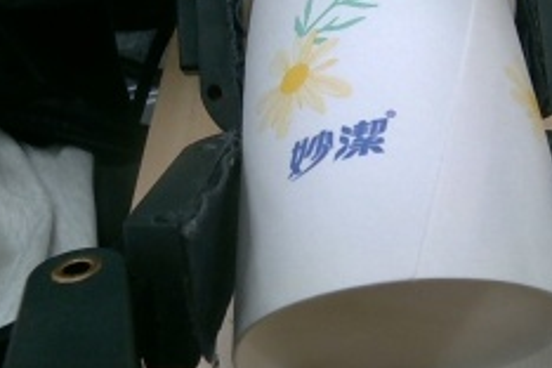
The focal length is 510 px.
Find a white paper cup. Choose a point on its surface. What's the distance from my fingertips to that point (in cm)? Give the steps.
Where the fingertips would meet: pixel (388, 171), depth ≈ 11.2 cm
White paper cup: pixel (414, 312), depth ≈ 6.5 cm
Forward = object depth - fingertip depth = 6.5 - 11.2 = -4.7 cm
Right of the fingertips ≈ -0.1 cm
Down from the fingertips ≈ 1.5 cm
Total distance = √(forward² + right² + down²) = √((-4.7)² + (-0.1)² + 1.5²) = 4.9 cm
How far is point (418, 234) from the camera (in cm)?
6.0
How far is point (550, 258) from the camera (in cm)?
6.5
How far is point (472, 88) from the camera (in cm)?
7.4
